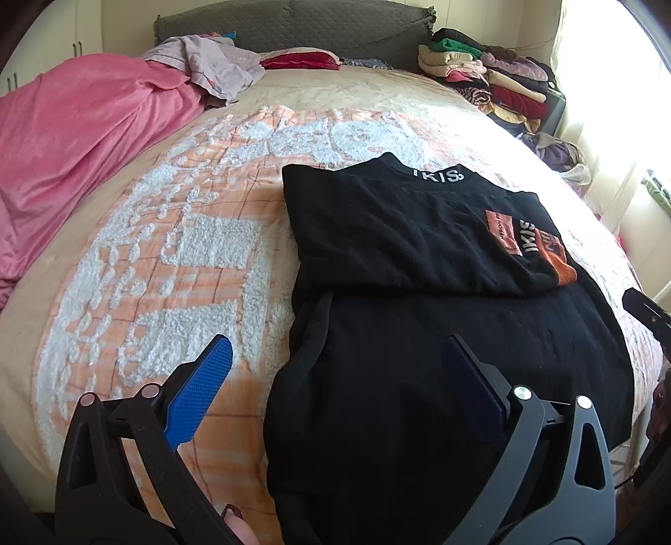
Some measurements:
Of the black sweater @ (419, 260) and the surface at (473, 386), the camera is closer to the surface at (473, 386).
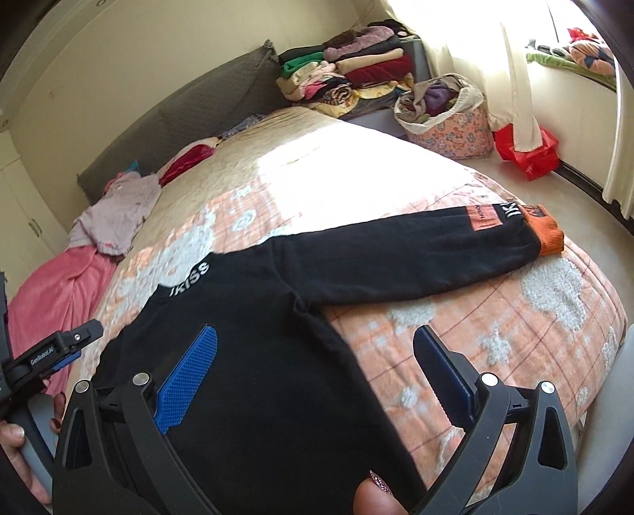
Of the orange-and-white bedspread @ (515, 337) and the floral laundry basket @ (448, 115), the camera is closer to the orange-and-white bedspread.
